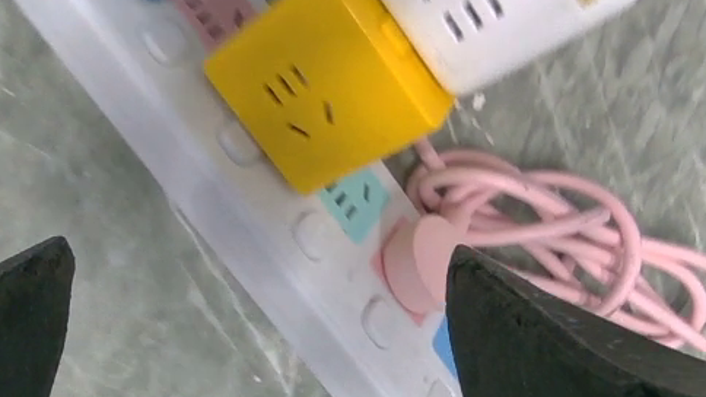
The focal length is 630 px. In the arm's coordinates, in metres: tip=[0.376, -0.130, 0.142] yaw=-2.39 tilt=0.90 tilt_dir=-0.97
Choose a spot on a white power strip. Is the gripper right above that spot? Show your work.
White power strip: pixel (296, 245)
Spot straight below the gripper: (228, 230)
Gap right in the image ≈ 0.025 m
Gap up in the image ≈ -0.006 m
Image right, in the arm's axes = (cos(yaw), sin(yaw)) = (cos(-2.39), sin(-2.39)) = (-0.731, -0.683)
Image up, in the arm's axes = (-sin(yaw), cos(yaw)) = (0.683, -0.731)
Move = gap right · image right + gap up · image up = 0.025 · (-0.731, -0.683) + (-0.006) · (0.683, -0.731) = (-0.022, -0.013) m
New position = tip + move = (0.376, -0.130) + (-0.022, -0.013) = (0.354, -0.143) m
Distance to move = √((-0.022)² + (-0.013)²) = 0.026 m
Lined up (within 0.02 m)? 0.026 ≥ 0.02, so no
